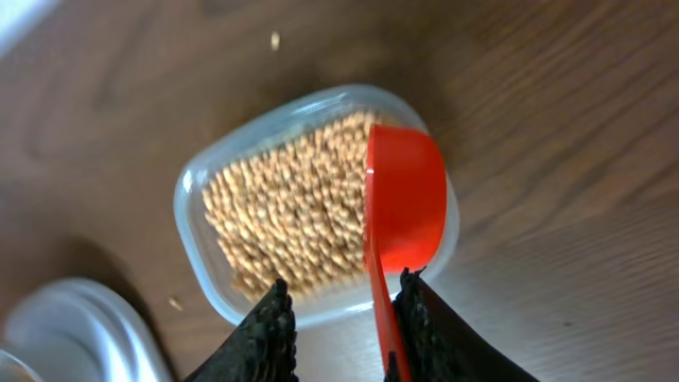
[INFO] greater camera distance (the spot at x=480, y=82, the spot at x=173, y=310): spot at x=173, y=310
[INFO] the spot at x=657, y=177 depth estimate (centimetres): 21
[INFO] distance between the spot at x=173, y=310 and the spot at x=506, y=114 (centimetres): 32
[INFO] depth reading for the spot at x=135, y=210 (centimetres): 31
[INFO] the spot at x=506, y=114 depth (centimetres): 23
